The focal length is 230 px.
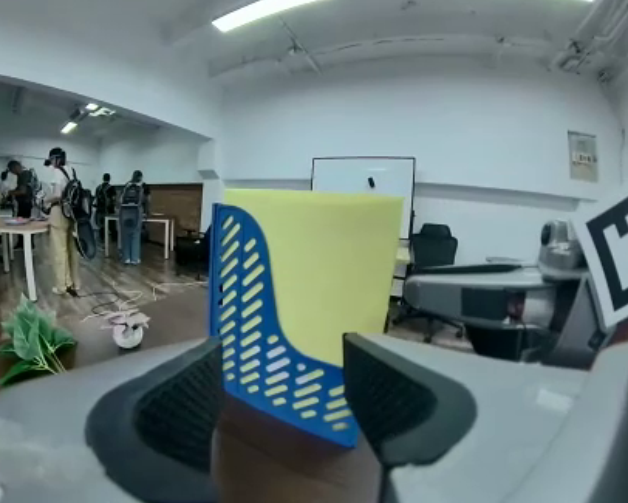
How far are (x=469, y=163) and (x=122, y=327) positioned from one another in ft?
10.029

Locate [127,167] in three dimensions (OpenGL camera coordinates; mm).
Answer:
(-4225, 1830, -4073)

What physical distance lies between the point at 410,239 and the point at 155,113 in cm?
337.2

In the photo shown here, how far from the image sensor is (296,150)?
9.459ft

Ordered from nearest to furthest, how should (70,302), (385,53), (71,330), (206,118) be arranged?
1. (71,330)
2. (70,302)
3. (385,53)
4. (206,118)

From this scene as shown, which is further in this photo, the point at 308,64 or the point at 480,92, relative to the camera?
the point at 308,64

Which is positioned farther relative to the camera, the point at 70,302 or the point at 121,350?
the point at 70,302

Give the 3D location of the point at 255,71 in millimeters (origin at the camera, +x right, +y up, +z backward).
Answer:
(-782, 2613, -2729)

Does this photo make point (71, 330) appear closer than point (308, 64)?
Yes

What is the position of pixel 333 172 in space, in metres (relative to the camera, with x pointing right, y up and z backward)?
(0.241, 0.916, -2.639)

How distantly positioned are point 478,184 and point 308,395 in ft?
9.394

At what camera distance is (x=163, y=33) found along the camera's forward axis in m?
1.836

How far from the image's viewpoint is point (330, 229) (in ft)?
0.838

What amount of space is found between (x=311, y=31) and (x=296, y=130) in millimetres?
1278

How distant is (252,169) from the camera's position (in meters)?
3.143

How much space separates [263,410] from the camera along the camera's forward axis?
32.5 centimetres

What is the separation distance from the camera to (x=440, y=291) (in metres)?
0.161

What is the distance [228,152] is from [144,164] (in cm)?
240.8

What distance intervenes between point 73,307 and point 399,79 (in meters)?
4.275

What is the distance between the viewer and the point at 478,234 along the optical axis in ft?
8.019

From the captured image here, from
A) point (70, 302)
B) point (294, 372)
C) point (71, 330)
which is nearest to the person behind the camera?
point (294, 372)

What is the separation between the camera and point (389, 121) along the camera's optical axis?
2.472 m

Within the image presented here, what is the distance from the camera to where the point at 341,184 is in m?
2.634
